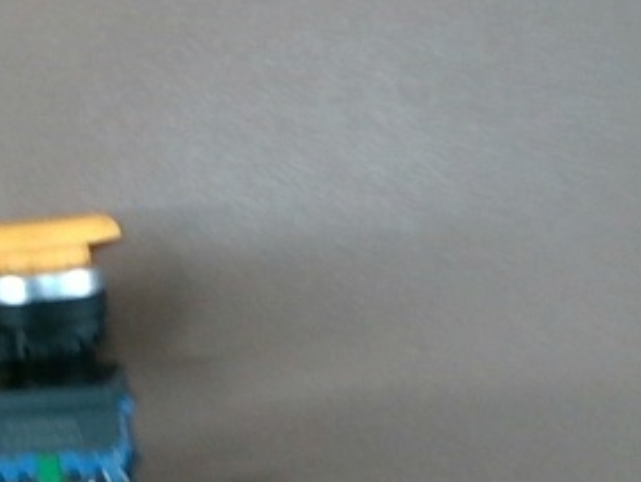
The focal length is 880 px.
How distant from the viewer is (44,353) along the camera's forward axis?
201mm

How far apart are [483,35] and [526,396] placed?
94mm

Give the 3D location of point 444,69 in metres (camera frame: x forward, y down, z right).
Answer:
(0.233, -0.044, 0.031)

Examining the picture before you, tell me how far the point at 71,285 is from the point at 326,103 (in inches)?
3.15

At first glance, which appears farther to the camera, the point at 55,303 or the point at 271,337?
the point at 271,337

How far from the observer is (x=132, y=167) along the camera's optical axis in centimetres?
22.4

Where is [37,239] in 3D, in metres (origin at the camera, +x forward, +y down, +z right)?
(0.199, 0.000, -0.066)

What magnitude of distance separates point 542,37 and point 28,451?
0.539 feet

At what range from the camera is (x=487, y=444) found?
0.236 meters

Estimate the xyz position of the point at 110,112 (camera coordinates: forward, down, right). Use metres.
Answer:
(0.222, -0.033, -0.054)

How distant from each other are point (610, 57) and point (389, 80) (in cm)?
5.7

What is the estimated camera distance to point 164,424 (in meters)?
0.226

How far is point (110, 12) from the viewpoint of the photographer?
0.222m

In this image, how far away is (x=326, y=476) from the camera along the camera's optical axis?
0.758ft

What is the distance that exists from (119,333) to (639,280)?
135 millimetres

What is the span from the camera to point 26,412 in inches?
7.74

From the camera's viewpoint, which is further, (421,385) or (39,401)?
(421,385)

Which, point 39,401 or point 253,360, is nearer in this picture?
point 39,401

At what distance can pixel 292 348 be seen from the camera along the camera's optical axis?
0.753ft

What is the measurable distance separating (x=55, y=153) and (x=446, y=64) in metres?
0.103

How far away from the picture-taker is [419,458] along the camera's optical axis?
0.767ft
